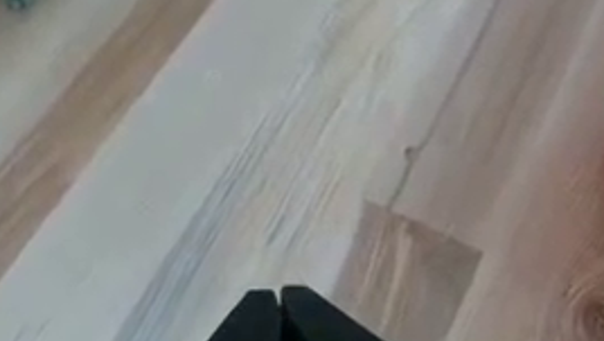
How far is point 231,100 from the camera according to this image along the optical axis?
26.8 cm

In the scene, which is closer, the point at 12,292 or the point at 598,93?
the point at 12,292

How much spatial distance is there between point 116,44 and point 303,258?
0.12 m

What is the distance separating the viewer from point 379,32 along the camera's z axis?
286 mm

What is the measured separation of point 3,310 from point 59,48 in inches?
4.26

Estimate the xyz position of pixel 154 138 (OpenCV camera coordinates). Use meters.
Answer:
(-0.053, -0.011, 0.258)

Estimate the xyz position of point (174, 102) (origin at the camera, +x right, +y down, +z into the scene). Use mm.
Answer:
(-47, -25, 266)

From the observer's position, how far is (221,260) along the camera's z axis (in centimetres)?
23.4

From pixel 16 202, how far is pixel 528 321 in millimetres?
170

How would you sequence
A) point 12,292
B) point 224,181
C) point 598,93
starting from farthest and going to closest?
1. point 598,93
2. point 224,181
3. point 12,292

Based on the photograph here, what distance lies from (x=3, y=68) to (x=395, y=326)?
17.4cm

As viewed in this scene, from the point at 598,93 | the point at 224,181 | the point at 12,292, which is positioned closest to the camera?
the point at 12,292

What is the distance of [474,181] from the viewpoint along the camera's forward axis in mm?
253

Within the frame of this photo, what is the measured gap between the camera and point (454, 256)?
9.39 inches

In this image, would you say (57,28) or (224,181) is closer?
(224,181)

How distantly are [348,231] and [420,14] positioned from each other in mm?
98

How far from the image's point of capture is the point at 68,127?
10.19 inches

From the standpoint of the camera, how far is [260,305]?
0.328 ft

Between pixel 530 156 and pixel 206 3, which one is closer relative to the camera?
pixel 530 156

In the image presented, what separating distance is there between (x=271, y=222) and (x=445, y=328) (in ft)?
0.21

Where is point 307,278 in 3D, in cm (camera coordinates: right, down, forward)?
(0.1, 3.4, 23.2)

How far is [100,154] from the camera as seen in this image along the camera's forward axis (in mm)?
254

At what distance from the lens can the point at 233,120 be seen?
26.3 centimetres
